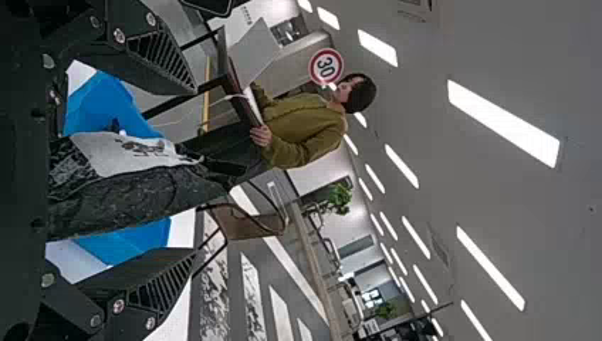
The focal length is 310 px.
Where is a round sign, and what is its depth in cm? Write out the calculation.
Location: (325, 67)
Edges: (325, 49), (325, 85)
Size in the image = 85 − 49 = 36 px
Real size ≈ 44.5 cm
Distance from the camera = focal length × real size / size in the image = 310 × 44.5 / 36 = 383.2 cm
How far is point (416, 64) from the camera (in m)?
3.764
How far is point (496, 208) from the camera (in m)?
3.337
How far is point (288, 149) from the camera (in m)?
1.567
